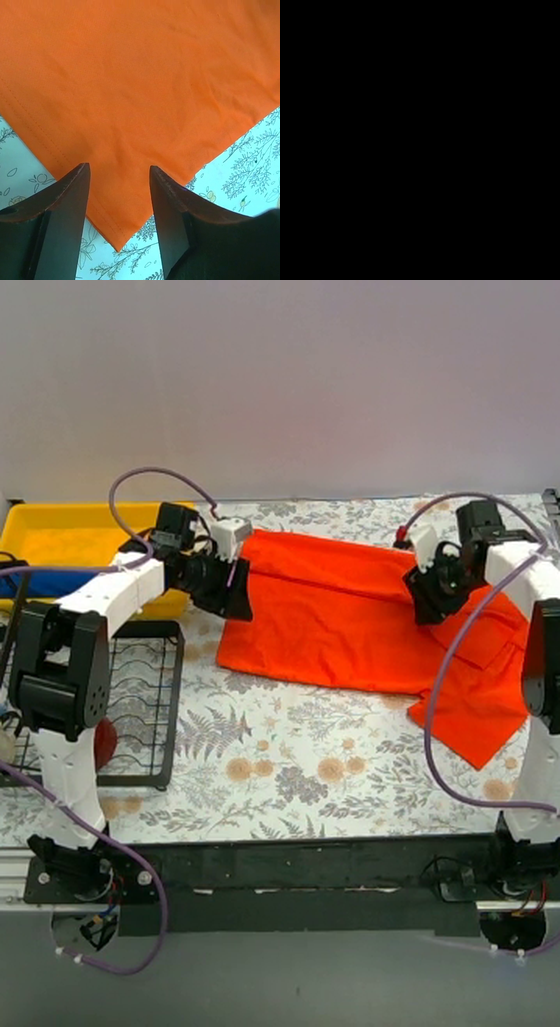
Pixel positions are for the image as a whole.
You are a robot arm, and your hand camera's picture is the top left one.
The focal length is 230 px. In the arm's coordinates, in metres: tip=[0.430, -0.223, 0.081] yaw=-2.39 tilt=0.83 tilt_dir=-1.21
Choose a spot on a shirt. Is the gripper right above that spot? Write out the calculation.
Shirt: at (131, 87)
Where the gripper would land: (94, 155)
Error right in the image ≈ 0.035 m
Error up in the image ≈ 0.059 m
Image right, in the arm's axes = (cos(yaw), sin(yaw)) = (cos(-2.39), sin(-2.39)) = (-0.731, -0.683)
Image up, in the arm's axes = (-sin(yaw), cos(yaw)) = (0.683, -0.731)
Move = error right * image right + error up * image up = 0.035 * (-0.731, -0.683) + 0.059 * (0.683, -0.731) = (0.015, -0.067) m
Target = tip + move = (0.430, -0.223) + (0.015, -0.067) = (0.445, -0.290) m
Distance to move = sqrt(0.015^2 + (-0.067)^2) = 0.069 m
Lined up (within 0.02 m)? 0.069 >= 0.02, so no
